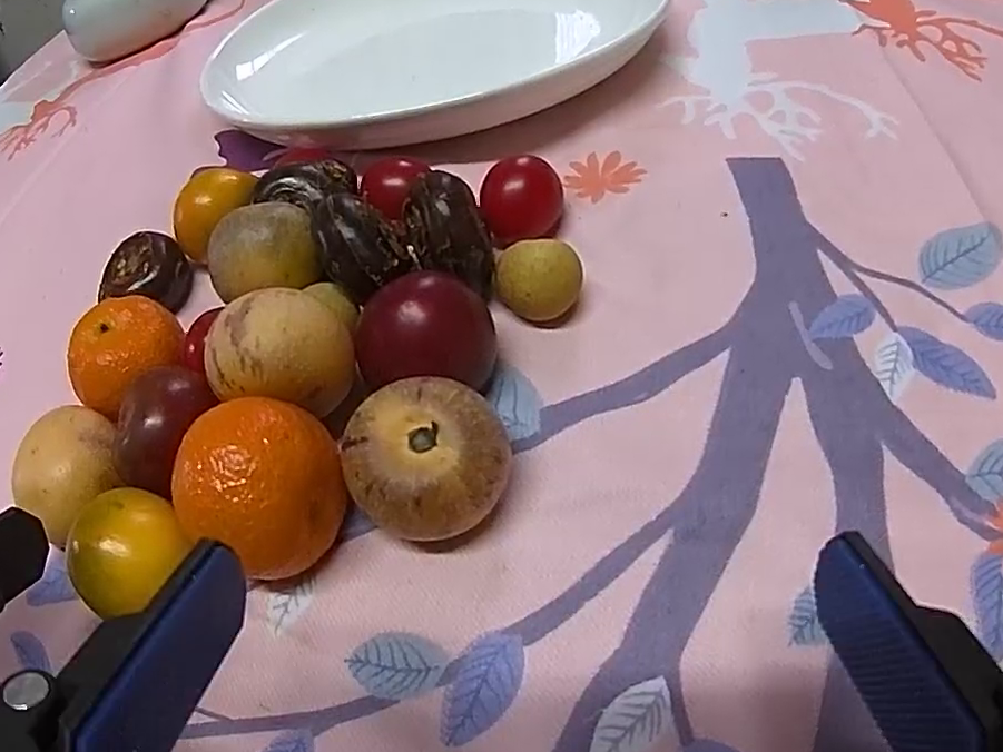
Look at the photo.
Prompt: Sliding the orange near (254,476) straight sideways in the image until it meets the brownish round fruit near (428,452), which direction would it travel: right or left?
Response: right

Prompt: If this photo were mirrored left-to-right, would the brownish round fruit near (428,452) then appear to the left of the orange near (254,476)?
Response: yes

